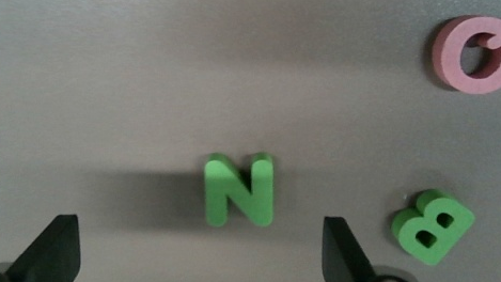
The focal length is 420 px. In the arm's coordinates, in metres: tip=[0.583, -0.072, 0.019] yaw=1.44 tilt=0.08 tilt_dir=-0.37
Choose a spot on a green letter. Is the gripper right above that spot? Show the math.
Green letter: pixel (224, 185)
Where the gripper would land: (204, 214)
Gap right in the picture ≈ 0.010 m
Gap up in the picture ≈ 0.014 m
Picture right, in the arm's axes = (cos(yaw), sin(yaw)) = (cos(1.44), sin(1.44)) = (0.130, 0.991)
Picture up, in the arm's axes = (-sin(yaw), cos(yaw)) = (-0.991, 0.130)
Move = gap right · picture right + gap up · picture up = 0.010 · (0.130, 0.991) + 0.014 · (-0.991, 0.130) = (-0.013, 0.012) m
New position = tip + move = (0.583, -0.072) + (-0.013, 0.012) = (0.570, -0.060) m
Length of the move = √((-0.013)² + 0.012²) = 0.018 m
Lined up (within 0.02 m)? 0.018 < 0.02, so yes
